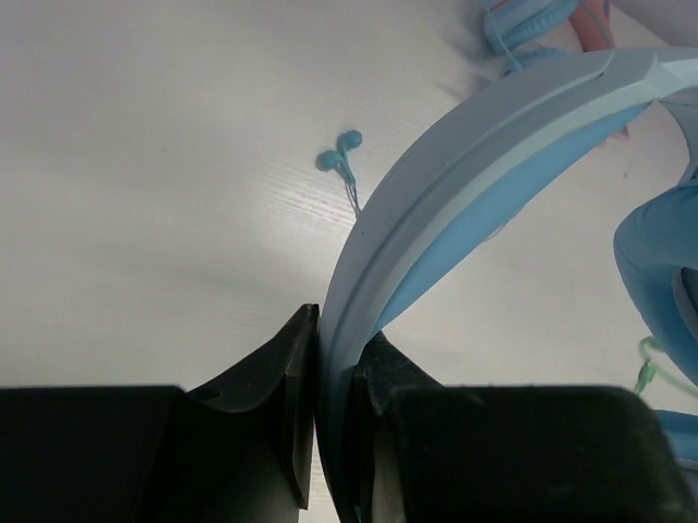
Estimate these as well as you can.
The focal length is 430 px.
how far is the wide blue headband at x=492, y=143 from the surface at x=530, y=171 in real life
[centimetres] 1.9
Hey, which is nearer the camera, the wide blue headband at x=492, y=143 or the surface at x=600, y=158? wide blue headband at x=492, y=143
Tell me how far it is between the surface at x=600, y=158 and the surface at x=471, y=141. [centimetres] 48.9
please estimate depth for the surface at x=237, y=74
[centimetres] 33.3
